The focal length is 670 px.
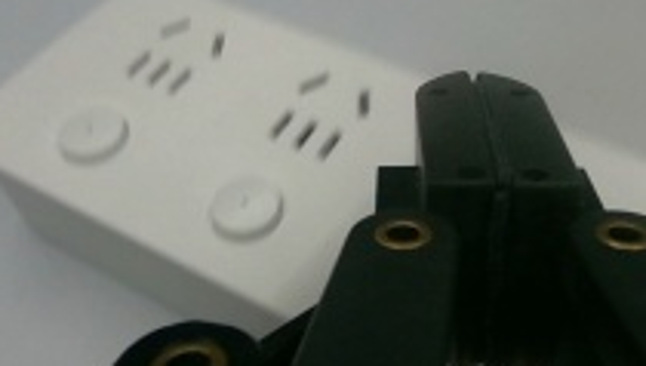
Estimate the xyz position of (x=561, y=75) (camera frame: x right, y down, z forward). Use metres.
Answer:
(0.072, -0.033, 0.193)

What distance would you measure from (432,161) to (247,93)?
83 millimetres

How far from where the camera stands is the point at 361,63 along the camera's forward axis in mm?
161

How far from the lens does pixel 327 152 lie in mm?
147

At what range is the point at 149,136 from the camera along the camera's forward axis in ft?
0.509

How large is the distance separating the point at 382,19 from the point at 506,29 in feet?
0.132

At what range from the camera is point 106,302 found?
0.549ft

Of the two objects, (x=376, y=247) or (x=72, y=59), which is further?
(x=72, y=59)

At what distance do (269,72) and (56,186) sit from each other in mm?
52

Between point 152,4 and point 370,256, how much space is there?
0.133 m

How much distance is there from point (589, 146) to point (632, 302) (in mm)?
84

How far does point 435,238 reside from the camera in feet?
0.245

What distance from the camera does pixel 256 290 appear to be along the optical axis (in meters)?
0.130

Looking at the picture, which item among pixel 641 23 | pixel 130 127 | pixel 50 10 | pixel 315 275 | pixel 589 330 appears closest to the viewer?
pixel 589 330

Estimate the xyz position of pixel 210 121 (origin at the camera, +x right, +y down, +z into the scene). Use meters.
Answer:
(-0.025, -0.014, 0.156)

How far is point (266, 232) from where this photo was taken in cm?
13.6

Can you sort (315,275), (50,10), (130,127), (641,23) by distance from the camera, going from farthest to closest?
1. (50,10)
2. (641,23)
3. (130,127)
4. (315,275)

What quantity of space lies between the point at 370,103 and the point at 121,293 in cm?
7.5

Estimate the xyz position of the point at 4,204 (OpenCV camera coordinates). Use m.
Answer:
(-0.082, 0.005, 0.188)

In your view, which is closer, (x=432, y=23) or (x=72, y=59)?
(x=72, y=59)

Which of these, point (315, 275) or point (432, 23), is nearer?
point (315, 275)

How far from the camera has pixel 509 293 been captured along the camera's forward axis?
82 millimetres

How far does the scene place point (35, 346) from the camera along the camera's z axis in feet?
0.535
